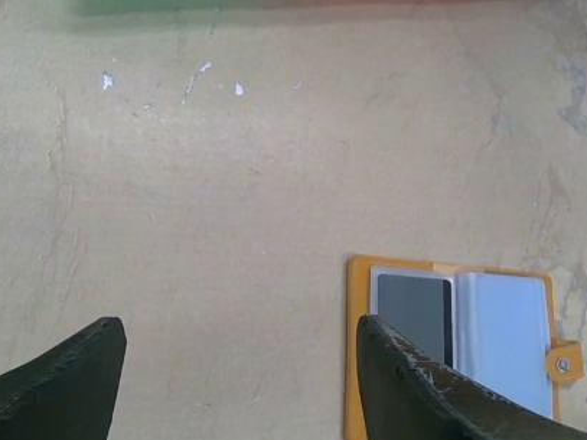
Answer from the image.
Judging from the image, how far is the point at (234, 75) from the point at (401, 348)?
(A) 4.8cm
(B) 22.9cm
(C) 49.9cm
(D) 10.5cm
B
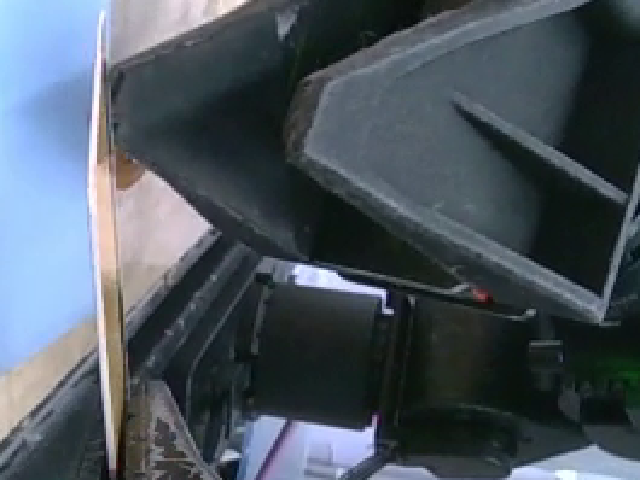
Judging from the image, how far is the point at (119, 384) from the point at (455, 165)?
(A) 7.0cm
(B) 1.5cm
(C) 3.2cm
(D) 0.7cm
A
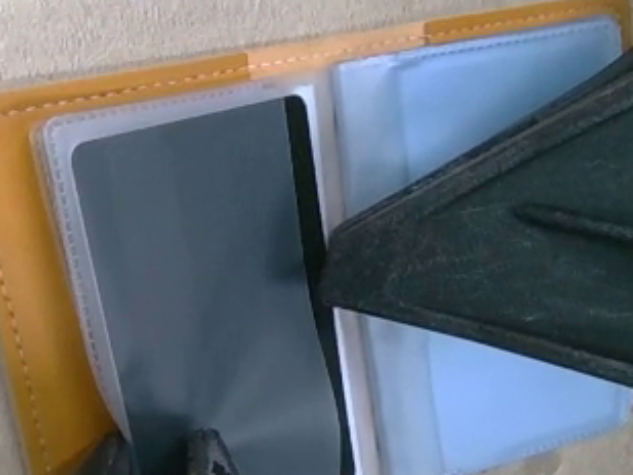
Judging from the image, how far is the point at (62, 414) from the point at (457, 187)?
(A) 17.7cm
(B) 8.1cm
B
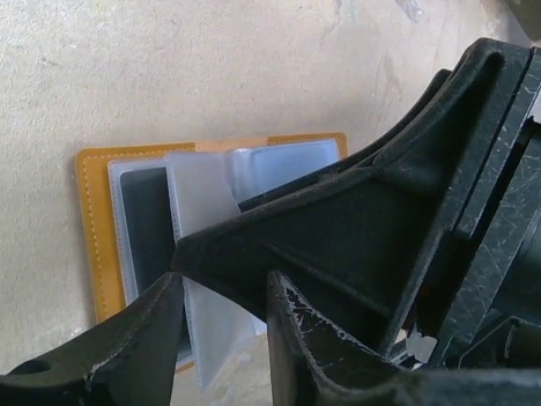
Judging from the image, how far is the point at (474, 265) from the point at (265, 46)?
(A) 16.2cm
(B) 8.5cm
A
